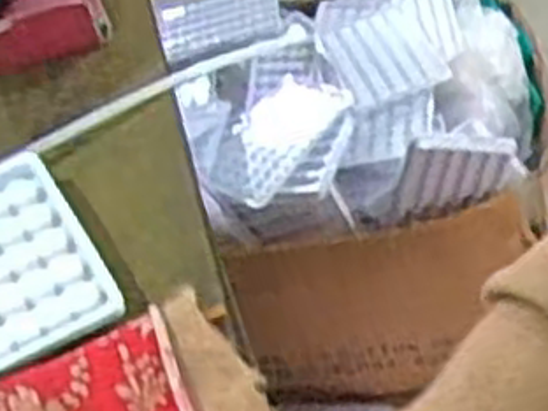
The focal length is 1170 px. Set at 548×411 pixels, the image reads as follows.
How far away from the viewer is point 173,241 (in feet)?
1.548

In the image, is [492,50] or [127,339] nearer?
[127,339]

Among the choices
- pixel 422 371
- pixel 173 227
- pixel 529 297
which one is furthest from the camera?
pixel 422 371

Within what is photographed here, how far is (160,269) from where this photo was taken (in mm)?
466

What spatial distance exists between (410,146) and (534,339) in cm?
66.7

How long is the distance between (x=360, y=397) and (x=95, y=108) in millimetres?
715

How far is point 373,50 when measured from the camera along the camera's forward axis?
103.0 cm

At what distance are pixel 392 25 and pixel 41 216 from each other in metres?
0.620

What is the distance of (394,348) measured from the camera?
111.5 cm

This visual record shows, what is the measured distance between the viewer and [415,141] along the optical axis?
0.938 meters

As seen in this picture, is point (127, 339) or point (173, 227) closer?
point (127, 339)

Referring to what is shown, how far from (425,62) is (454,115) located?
0.056 meters

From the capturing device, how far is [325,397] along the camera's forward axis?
1183mm

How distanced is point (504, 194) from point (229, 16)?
0.355m

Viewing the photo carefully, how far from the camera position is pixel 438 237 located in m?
0.981

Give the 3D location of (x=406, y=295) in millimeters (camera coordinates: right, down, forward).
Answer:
(118, 81, 1047)

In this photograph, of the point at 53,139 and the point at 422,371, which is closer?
the point at 53,139

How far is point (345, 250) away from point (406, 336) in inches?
6.27

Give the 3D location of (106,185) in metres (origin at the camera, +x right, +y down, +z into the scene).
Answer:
(-0.068, -0.008, 0.502)

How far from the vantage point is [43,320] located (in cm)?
44.5

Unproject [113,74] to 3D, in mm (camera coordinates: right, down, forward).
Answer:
(-71, -59, 543)

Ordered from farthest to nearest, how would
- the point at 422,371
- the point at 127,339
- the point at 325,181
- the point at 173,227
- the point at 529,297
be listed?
the point at 422,371, the point at 325,181, the point at 173,227, the point at 127,339, the point at 529,297

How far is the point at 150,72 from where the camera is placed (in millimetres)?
527
